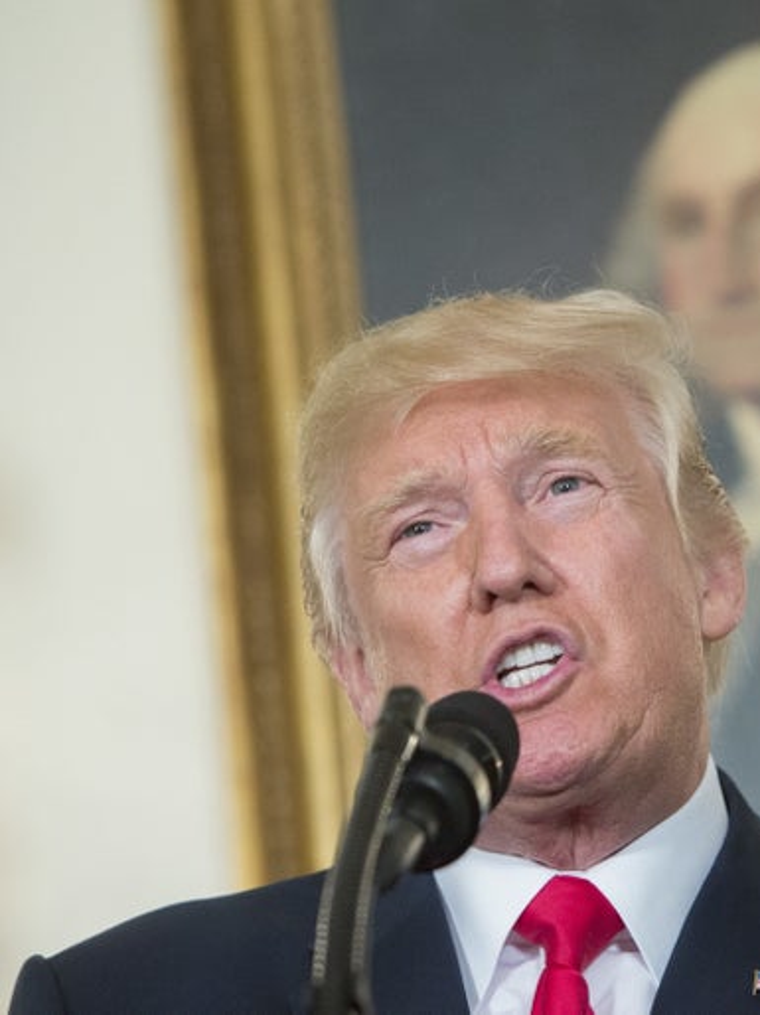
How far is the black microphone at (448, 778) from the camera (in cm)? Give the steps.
Edge pixels: (464, 690), (385, 890)
Physical size parallel to the image plane ≈ 7.8 cm
Size in pixels = √((464 − 385)² + (890 − 690)²) = 215 px
Focal length ≈ 10940 px
Depth = focal length × physical size / size in pixels = 10940 × 7.8 / 215 = 396.9 cm
